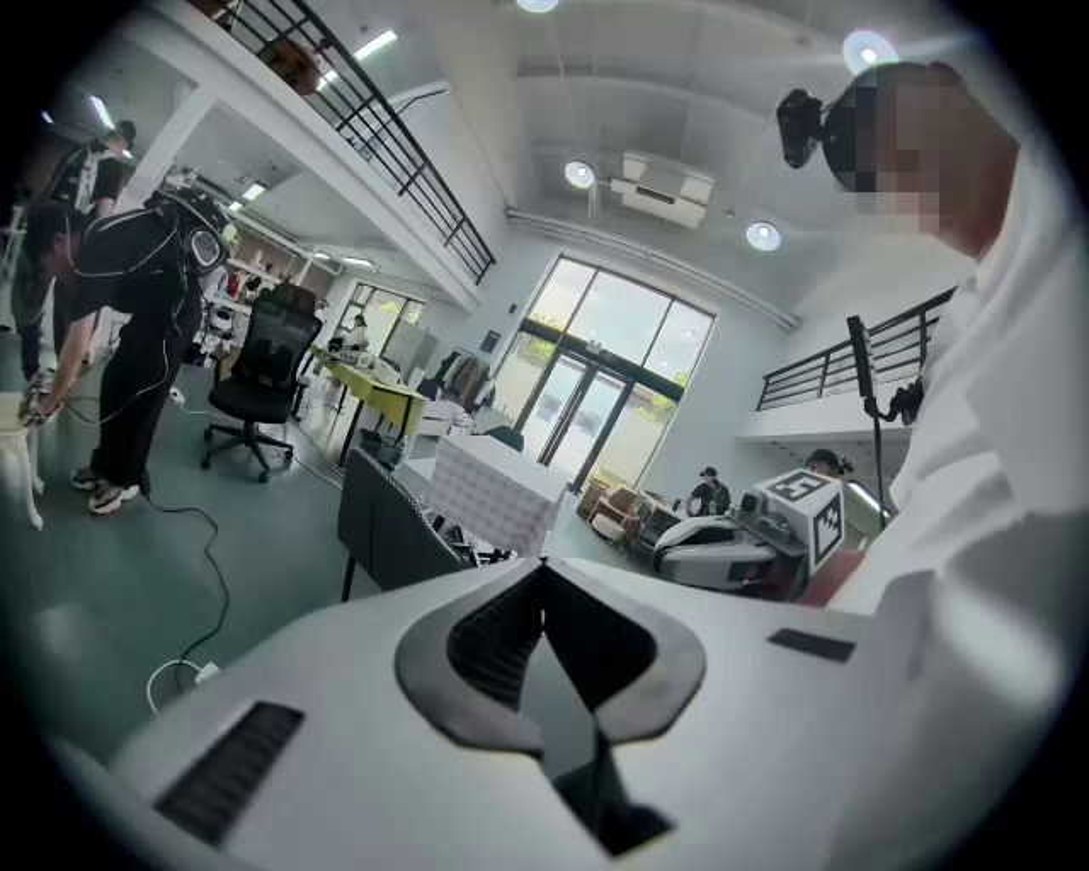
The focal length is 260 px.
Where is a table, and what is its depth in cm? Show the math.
Pixel: (494, 494)
Opposite edges: (436, 460), (552, 525)
Apparent size = √((552 - 436)² + (525 - 460)²) = 133 px
True size ≈ 69.6 cm
Depth = focal length × true size / apparent size = 260 × 69.6 / 133 = 136.1 cm
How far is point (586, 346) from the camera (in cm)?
489.3
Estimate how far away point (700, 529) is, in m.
0.22
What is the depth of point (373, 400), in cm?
230.8
